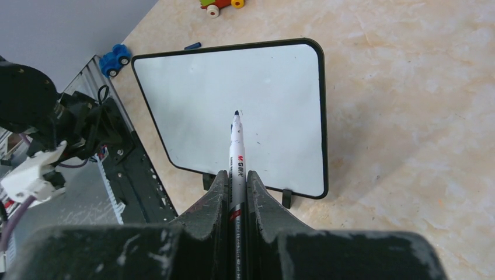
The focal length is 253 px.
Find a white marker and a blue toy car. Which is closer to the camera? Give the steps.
White marker: pixel (237, 145), depth ≈ 15.5 cm
Blue toy car: pixel (114, 58), depth ≈ 67.3 cm
Comparison: 15.5 < 67.3
Closer: white marker
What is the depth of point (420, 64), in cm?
36.5
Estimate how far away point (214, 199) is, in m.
0.10
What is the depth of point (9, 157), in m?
0.81
